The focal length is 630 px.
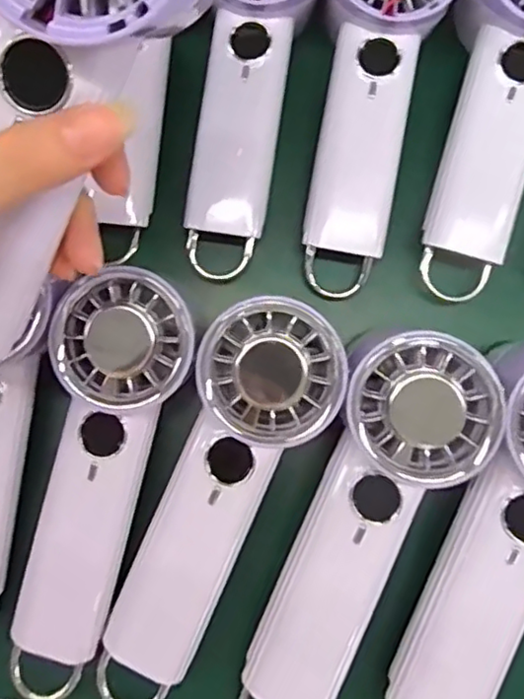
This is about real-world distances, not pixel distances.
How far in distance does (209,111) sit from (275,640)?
24.6 cm

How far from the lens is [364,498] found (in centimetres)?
28.8

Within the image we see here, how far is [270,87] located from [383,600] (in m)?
0.25

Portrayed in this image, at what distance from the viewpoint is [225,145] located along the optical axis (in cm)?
31.0

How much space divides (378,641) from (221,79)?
273mm

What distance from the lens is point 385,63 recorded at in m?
0.30

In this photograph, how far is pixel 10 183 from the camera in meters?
0.16

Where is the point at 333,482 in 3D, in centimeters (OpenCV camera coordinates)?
(3.0, 5.6, 29.6)

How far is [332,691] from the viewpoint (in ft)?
0.99

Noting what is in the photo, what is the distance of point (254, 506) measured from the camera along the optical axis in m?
0.30

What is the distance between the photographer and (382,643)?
1.025ft

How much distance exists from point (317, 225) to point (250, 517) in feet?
0.46

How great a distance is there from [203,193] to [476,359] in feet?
0.49

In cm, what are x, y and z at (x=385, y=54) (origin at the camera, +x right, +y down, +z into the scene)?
(6.2, -14.7, 29.9)

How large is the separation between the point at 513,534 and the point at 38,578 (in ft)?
0.68

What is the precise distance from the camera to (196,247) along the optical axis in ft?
1.05

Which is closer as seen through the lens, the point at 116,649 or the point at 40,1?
the point at 40,1

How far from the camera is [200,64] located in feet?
1.02

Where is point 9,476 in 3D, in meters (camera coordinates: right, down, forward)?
(-0.117, 0.057, 0.296)

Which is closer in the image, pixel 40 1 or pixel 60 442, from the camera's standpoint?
pixel 40 1
